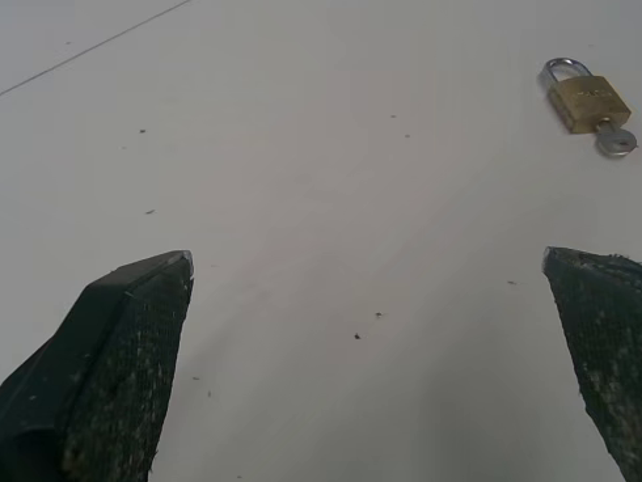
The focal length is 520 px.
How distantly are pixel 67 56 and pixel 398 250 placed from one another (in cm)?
17.9

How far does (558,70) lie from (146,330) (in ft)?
0.663

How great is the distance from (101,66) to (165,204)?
3.60 inches

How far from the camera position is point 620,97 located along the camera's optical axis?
0.639 feet

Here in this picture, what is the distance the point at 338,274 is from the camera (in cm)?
16.1

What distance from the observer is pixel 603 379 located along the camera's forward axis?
0.081m

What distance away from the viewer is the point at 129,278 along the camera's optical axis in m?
0.080

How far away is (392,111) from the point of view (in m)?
0.199

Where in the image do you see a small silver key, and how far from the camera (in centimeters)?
(617,139), 18.8 centimeters

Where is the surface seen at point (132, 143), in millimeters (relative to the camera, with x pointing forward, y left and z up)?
(197, 72, 38)

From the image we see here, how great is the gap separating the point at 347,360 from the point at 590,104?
0.140 metres

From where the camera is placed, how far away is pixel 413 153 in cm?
18.6

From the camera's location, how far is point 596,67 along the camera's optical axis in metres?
0.209

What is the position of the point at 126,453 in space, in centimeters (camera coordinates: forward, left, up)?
(7.2, 2.7, -3.0)

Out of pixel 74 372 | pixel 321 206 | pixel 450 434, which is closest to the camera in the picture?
pixel 74 372

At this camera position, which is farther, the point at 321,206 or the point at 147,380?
the point at 321,206

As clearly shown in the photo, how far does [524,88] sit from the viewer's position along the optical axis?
0.206m
